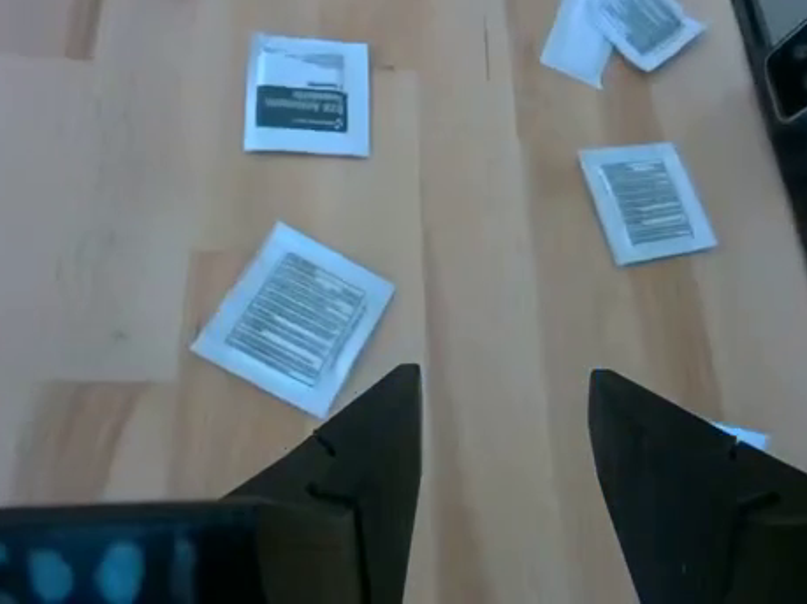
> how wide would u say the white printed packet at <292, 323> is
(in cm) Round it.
around 5 cm
